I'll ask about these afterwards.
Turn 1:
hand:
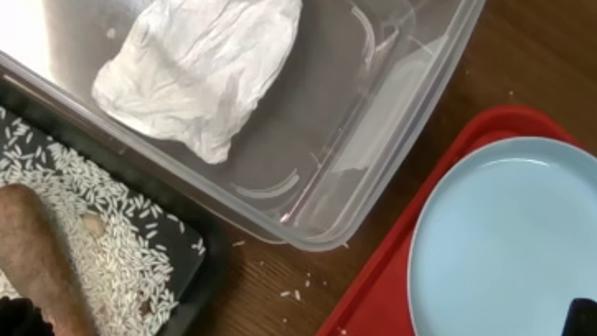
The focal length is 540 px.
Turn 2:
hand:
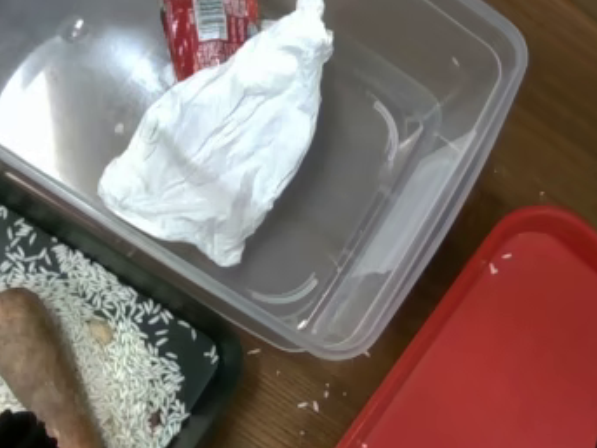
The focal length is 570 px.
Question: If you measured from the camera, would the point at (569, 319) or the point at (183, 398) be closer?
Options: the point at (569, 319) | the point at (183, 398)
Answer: the point at (183, 398)

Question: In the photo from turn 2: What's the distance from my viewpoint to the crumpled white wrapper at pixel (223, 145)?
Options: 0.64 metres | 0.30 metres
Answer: 0.30 metres

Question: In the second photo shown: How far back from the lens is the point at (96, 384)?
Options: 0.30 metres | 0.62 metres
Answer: 0.30 metres

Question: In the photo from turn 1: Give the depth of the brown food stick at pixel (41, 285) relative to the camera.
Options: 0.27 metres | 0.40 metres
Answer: 0.27 metres

